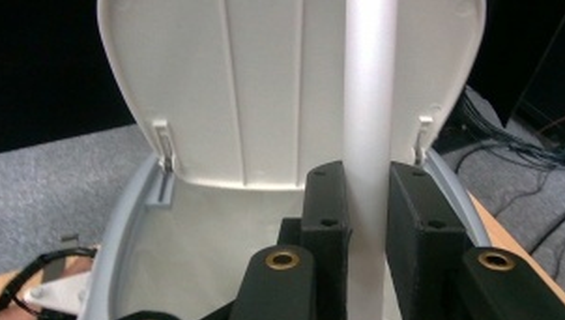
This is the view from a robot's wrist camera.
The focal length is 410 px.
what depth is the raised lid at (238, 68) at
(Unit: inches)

7.8 in

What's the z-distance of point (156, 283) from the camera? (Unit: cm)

23.5 cm

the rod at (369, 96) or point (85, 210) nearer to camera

the rod at (369, 96)

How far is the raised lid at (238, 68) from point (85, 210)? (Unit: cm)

127.5 cm

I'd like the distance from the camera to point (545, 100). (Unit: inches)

54.6 in

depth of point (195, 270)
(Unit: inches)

12.1 in

